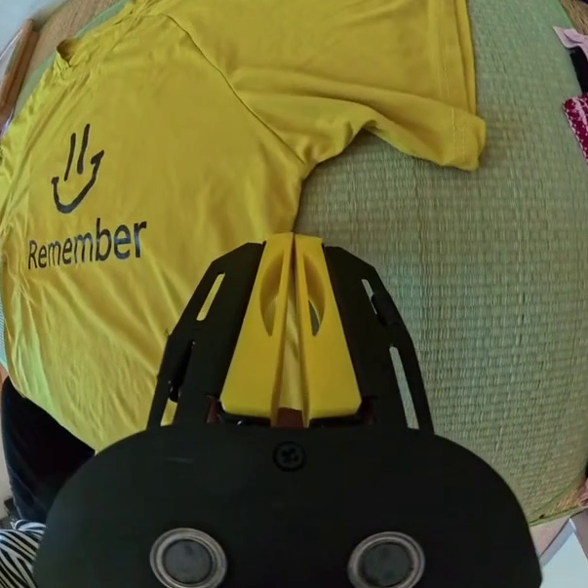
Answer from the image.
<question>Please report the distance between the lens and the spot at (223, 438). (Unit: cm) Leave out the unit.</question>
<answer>5.3</answer>
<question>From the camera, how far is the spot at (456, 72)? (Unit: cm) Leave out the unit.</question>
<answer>15.5</answer>
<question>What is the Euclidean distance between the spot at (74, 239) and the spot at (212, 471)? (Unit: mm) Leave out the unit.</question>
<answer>410</answer>
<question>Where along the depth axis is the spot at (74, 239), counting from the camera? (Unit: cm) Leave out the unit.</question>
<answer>31.1</answer>
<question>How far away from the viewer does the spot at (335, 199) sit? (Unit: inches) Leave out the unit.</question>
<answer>8.2</answer>
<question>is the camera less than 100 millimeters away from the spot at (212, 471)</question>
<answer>yes</answer>
